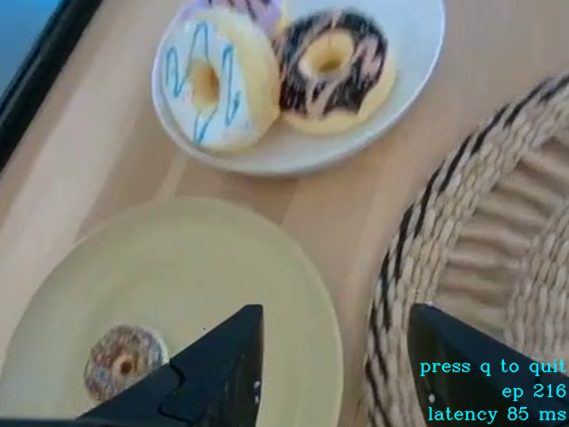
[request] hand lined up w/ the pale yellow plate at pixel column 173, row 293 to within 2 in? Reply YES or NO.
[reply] NO
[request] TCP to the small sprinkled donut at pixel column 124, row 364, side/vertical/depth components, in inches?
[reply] Left 3.7 in, down 3.6 in, forward 4.8 in
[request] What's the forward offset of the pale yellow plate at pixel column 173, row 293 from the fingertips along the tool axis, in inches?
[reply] Approximately 6.1 in
